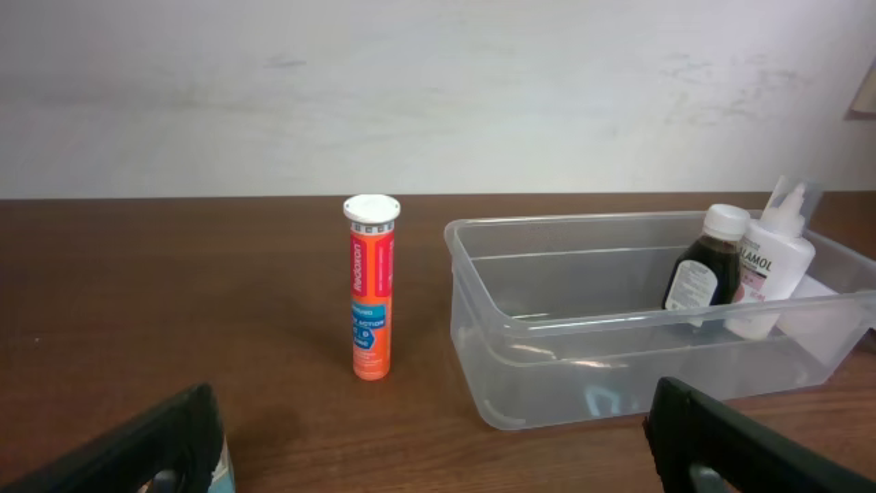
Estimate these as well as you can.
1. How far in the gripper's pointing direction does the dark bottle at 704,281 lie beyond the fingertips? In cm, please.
Roughly 24.9 centimeters
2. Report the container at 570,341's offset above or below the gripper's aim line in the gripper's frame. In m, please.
0.090 meters down
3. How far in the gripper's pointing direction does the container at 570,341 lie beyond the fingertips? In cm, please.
Roughly 13.7 centimeters
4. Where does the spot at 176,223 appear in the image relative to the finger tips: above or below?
Above
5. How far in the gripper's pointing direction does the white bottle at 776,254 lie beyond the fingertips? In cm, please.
Roughly 25.3 centimeters
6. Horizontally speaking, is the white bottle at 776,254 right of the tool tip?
Yes
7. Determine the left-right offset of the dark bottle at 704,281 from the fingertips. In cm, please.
22.1 centimeters right
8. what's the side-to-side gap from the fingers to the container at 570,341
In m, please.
0.076 meters right
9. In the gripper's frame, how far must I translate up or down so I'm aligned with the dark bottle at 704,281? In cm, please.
11.5 centimeters down
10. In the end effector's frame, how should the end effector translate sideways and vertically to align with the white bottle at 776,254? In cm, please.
27.7 centimeters right and 9.2 centimeters down
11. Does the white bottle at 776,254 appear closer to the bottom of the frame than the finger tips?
No
